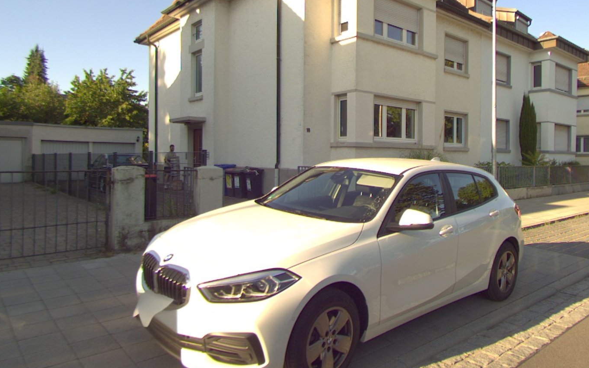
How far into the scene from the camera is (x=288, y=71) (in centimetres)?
1265

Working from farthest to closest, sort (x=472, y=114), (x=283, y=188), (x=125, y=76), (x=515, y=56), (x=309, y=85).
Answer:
(x=125, y=76) → (x=515, y=56) → (x=472, y=114) → (x=309, y=85) → (x=283, y=188)

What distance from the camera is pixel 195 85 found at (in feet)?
54.0

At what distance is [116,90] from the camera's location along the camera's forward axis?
106 feet

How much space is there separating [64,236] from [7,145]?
16705 millimetres

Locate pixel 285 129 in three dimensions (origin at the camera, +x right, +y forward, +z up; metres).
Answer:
(-0.27, 12.93, 1.61)

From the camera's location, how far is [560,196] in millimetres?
15253

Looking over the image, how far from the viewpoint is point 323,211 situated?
197 inches

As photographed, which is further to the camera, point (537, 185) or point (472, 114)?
point (472, 114)

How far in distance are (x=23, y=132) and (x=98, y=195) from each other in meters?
18.3

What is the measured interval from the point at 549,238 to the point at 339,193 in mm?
5289

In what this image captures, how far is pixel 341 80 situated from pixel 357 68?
646 millimetres

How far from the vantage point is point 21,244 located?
6.81 meters

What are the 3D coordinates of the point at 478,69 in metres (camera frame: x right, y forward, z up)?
(8.13, 18.31, 4.83)

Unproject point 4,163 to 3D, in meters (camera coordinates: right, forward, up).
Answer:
(-13.76, 20.79, 0.98)

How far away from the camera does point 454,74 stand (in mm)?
17073

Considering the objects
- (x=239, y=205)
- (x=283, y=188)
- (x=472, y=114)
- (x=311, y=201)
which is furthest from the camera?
(x=472, y=114)

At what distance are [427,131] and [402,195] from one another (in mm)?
11578

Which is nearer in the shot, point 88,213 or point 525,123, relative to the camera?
point 88,213

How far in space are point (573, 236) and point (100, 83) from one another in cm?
3300

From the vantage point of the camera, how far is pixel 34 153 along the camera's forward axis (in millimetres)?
21343

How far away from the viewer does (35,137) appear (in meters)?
21.4

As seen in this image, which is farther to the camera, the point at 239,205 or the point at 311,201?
the point at 311,201
